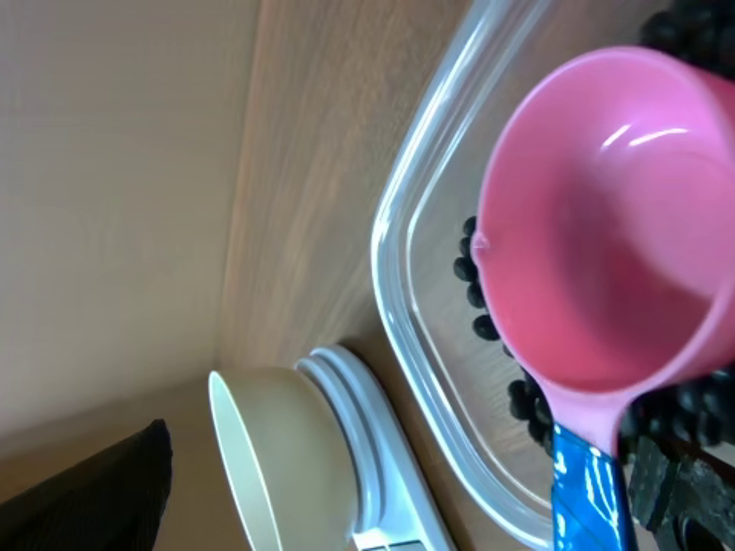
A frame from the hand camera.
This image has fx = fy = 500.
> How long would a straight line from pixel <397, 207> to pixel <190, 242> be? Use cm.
56 centimeters
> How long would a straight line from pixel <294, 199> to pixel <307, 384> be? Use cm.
16 centimeters
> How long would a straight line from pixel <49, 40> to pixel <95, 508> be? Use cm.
41 centimeters
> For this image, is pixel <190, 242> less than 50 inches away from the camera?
Yes
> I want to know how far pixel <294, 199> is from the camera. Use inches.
17 inches
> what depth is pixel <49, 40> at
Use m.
0.37 meters
